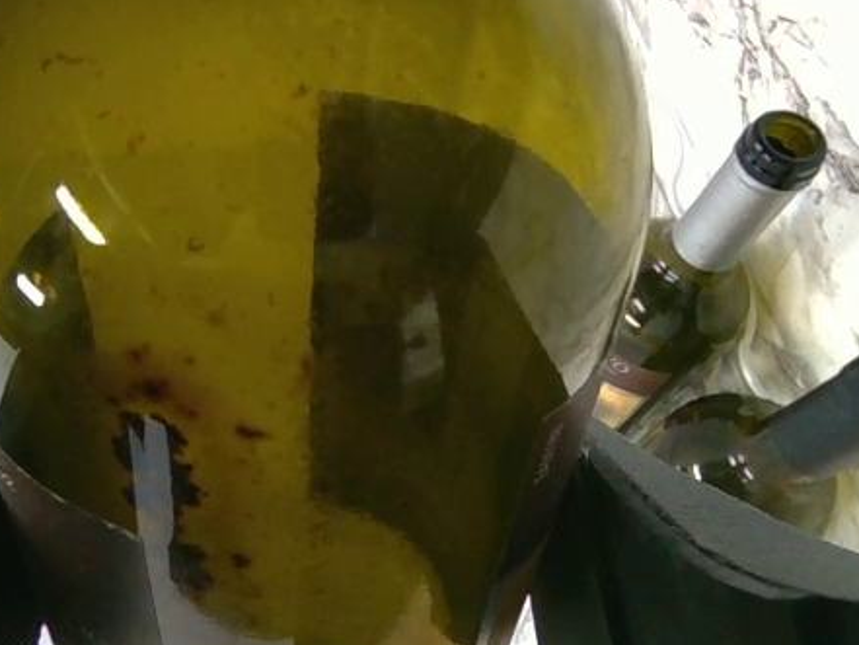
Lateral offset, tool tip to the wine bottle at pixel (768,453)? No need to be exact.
It's 17 centimeters to the right.
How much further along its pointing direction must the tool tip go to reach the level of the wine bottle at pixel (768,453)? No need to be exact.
The wine bottle at pixel (768,453): 7 centimeters.
